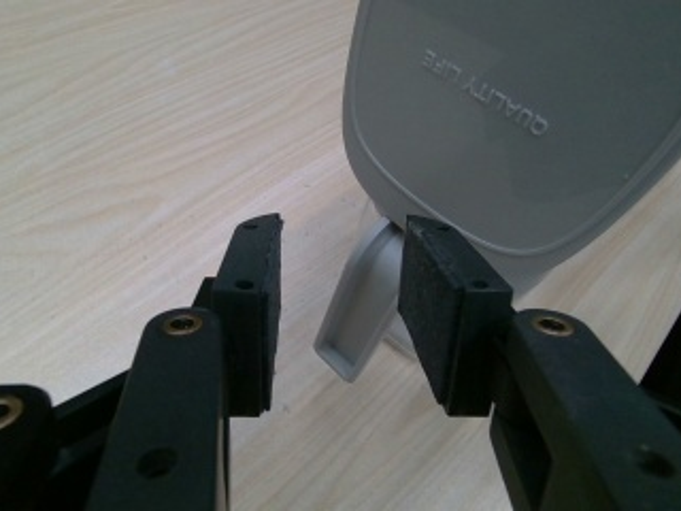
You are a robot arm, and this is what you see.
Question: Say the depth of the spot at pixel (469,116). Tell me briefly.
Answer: 107 mm from the camera.

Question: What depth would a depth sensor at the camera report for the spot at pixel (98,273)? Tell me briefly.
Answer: I'd estimate 216 mm.

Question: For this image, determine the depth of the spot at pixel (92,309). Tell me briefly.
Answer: The depth is 204 mm.

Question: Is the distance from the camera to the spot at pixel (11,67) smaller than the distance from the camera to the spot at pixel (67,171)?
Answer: no

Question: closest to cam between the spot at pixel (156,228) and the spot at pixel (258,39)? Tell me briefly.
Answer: The spot at pixel (156,228) is nearer the lens.

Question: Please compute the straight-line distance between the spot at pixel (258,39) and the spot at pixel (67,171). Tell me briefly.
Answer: Roughly 186 mm in a straight line.

